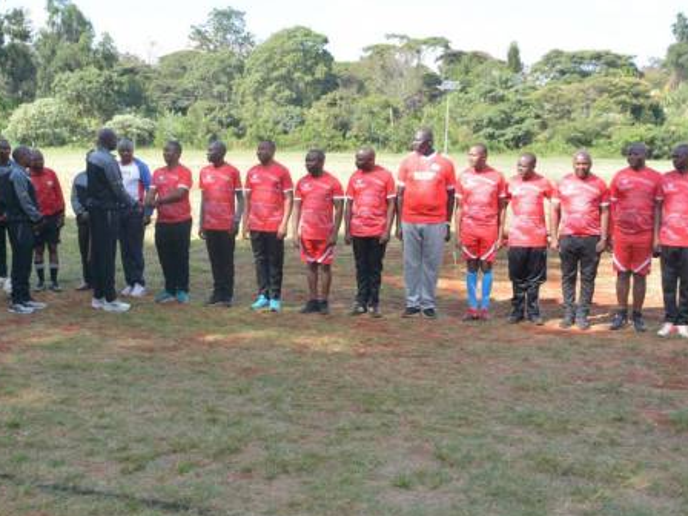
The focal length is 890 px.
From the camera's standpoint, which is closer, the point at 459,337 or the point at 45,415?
the point at 45,415

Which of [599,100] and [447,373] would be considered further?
[599,100]

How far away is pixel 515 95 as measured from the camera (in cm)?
5365

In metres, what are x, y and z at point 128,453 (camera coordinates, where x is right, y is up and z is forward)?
(-1.26, -1.15, 5.09)

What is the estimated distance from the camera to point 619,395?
6610 millimetres

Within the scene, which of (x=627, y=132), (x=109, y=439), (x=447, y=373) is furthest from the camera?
(x=627, y=132)

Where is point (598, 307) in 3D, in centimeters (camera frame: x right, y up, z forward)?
(275, -55, 1000)

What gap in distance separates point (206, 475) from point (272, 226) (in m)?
4.62

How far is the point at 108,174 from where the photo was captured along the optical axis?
8.81 m

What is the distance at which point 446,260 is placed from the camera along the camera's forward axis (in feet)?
44.9

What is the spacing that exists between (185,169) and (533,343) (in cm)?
420

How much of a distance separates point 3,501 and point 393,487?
6.68ft

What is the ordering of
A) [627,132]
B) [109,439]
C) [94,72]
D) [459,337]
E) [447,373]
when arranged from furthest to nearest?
[94,72], [627,132], [459,337], [447,373], [109,439]

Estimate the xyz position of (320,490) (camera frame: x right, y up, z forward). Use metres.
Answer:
(-0.13, -1.23, 4.66)

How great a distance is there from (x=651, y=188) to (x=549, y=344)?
67.1 inches

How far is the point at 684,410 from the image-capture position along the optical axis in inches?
247

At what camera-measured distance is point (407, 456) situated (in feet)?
17.1

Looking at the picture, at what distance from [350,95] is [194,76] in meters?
19.0

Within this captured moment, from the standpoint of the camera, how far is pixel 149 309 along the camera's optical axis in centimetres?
933

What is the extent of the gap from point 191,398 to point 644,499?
9.92 ft

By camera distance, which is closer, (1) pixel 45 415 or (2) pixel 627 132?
(1) pixel 45 415

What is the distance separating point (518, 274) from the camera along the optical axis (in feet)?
29.3

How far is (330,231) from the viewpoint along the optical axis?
29.7 ft
